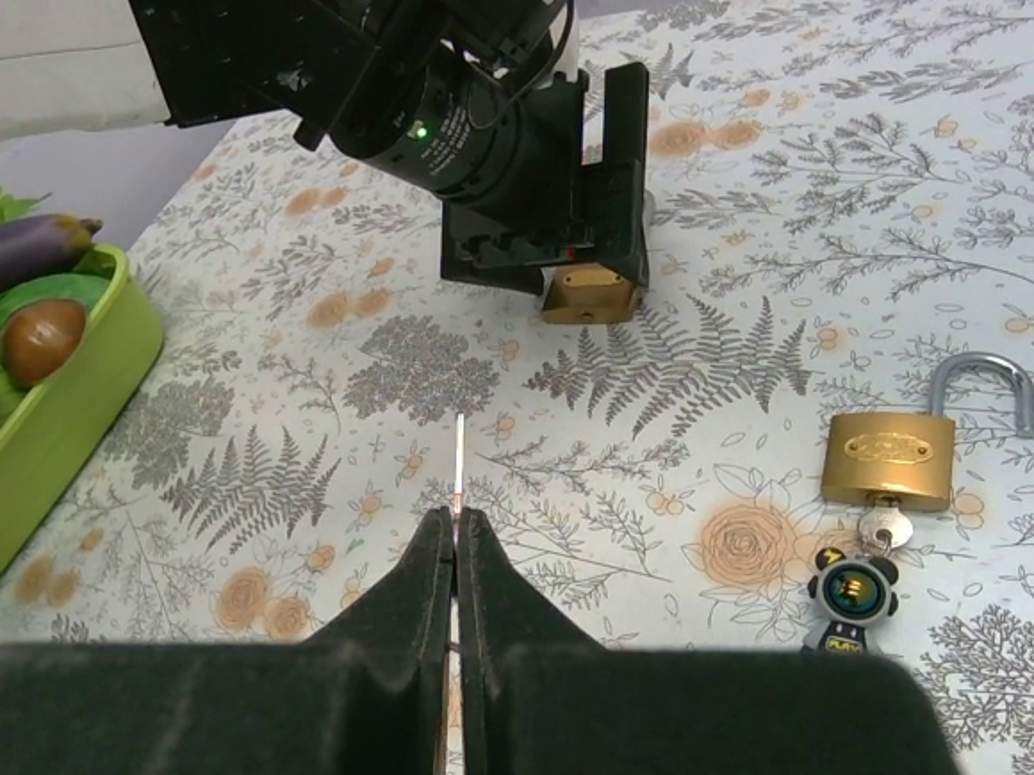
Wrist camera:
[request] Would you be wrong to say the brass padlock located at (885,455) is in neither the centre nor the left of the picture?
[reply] No.
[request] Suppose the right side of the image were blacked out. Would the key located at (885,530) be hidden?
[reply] Yes.
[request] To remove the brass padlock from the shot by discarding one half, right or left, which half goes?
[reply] Right.
